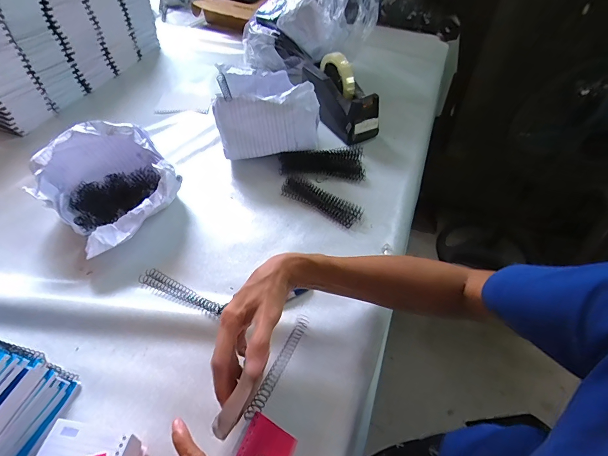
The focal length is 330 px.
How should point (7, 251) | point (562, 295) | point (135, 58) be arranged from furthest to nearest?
point (135, 58) > point (7, 251) > point (562, 295)

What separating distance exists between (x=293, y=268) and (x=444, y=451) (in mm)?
341

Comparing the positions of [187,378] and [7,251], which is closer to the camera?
[187,378]

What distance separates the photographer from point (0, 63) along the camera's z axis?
2.115 ft

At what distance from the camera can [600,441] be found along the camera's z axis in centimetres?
22.1

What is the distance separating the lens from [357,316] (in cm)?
43.6

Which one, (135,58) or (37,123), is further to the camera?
(135,58)

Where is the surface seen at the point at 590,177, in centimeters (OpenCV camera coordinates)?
(91.6, -16.1, 105.8)

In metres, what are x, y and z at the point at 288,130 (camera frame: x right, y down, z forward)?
(-0.028, -0.174, 0.593)

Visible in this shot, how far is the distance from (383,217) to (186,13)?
1.156 metres

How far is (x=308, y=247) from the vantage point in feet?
1.704

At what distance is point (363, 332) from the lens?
16.79 inches

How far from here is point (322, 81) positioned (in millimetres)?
700

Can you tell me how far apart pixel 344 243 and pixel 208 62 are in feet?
2.516

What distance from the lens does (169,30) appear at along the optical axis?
3.580 ft

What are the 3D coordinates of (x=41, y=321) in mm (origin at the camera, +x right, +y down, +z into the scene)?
(-348, 123, 438)

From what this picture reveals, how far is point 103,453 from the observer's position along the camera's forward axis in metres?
0.313

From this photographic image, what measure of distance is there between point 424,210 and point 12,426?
169.6 centimetres

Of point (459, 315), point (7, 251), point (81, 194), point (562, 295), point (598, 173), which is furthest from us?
point (598, 173)

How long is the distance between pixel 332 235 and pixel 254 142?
0.759 ft

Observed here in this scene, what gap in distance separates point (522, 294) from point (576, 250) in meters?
1.562

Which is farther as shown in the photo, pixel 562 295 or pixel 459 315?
pixel 459 315

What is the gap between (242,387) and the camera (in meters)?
0.286
